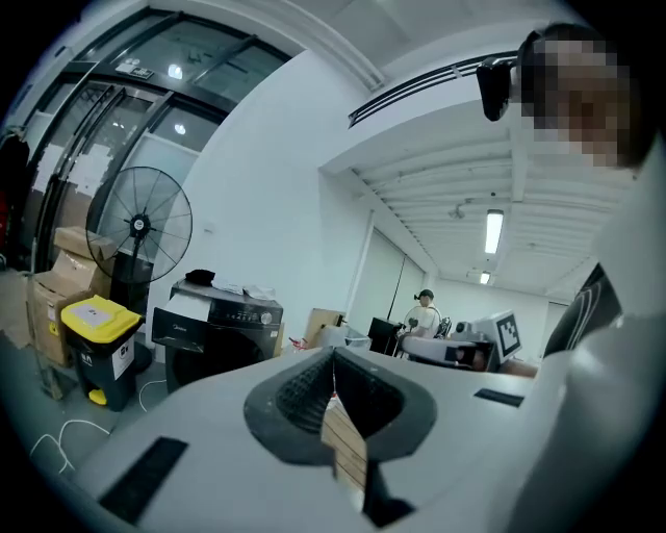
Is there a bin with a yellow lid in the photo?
Yes, a dark bin with a yellow lid stands on the left side.

Please report the distance between the lens and the washing machine seen at <214, 328>. Reply in plain English.
0.64 m from the camera.

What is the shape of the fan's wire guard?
The fan's wire guard is round.

If you measured straight from pixel <324, 170> to the washing machine seen at <214, 328> with a ruler, what would you get? Reply in plain English.
That's roughly 2.08 m.

Camera distance of pixel <454, 289>? Reply in plain English.
4.26 m, roughly.

Judging from the image, how far is pixel <454, 289> from pixel <358, 185>? Reply in plain English.
Estimated: 4.46 m.

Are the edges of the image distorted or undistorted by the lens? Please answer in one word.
Distorted.

